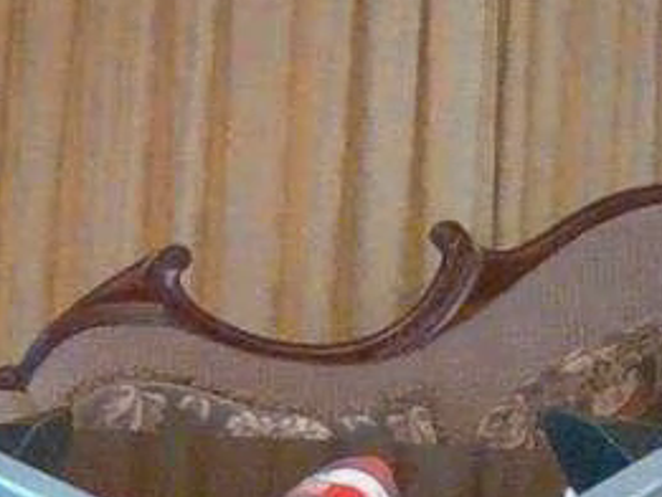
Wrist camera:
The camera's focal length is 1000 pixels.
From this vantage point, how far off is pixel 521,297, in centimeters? ~207.1 cm.
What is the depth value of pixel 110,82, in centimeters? ~246.6 cm.
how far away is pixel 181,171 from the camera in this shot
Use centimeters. ~249.5 cm.
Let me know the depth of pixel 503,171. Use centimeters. ~262.5 cm.
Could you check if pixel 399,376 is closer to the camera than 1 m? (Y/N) N.
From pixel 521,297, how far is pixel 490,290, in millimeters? ~63 mm.
